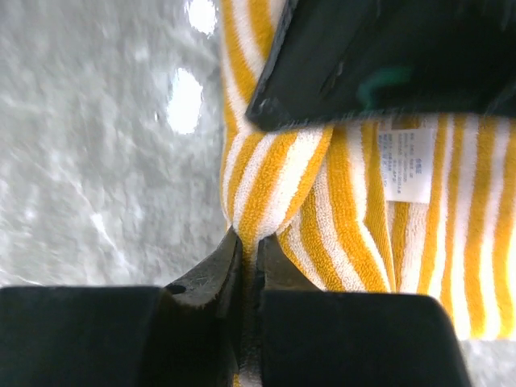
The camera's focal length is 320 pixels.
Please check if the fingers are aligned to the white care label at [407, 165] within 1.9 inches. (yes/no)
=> No
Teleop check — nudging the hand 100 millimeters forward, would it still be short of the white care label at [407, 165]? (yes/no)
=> No
